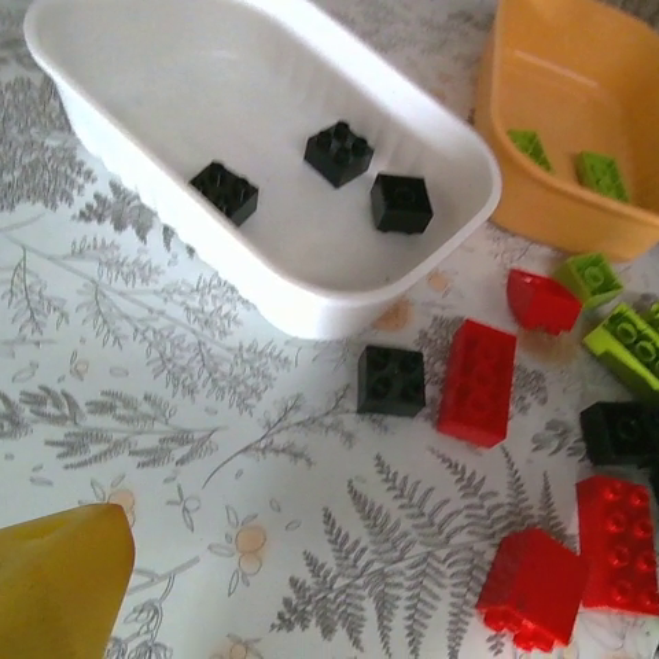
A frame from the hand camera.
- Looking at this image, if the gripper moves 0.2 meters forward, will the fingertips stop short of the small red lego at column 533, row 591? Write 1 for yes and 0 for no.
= 0
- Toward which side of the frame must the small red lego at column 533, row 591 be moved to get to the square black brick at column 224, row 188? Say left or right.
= left
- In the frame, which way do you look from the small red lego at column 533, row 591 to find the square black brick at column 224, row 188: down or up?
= up
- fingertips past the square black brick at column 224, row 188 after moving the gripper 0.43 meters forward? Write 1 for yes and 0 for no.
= 1
